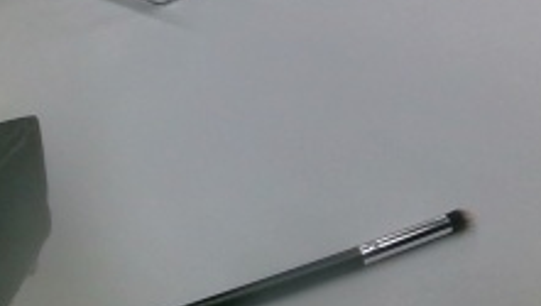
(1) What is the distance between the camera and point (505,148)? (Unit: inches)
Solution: 10.2 inches.
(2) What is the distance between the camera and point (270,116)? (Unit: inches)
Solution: 11.4 inches.
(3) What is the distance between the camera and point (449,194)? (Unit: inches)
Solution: 9.4 inches.
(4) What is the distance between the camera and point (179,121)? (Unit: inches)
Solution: 11.4 inches.
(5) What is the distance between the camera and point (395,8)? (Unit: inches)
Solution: 14.9 inches.
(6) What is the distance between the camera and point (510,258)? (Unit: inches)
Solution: 8.4 inches.
